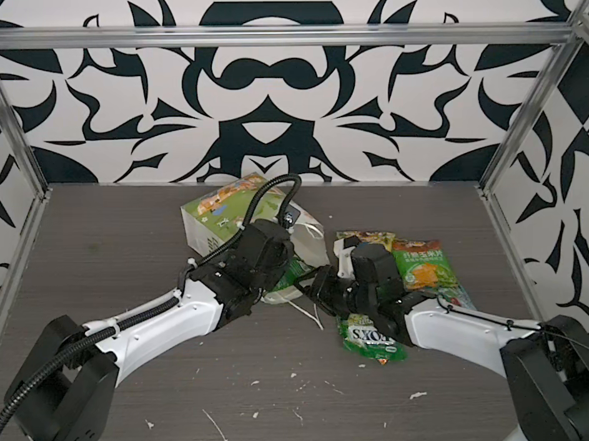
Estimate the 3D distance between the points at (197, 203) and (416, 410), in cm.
59.3
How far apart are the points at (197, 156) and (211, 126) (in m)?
0.10
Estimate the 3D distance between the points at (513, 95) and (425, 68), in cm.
22.4
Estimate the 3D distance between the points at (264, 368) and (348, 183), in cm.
59.0
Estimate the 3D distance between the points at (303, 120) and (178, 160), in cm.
33.5
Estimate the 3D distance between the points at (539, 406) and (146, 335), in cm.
41.1
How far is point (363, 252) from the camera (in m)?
0.74
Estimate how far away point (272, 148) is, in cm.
118.1
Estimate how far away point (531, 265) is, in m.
1.12
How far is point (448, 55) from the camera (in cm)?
100.7
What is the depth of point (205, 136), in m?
1.17
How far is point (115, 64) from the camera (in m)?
1.02
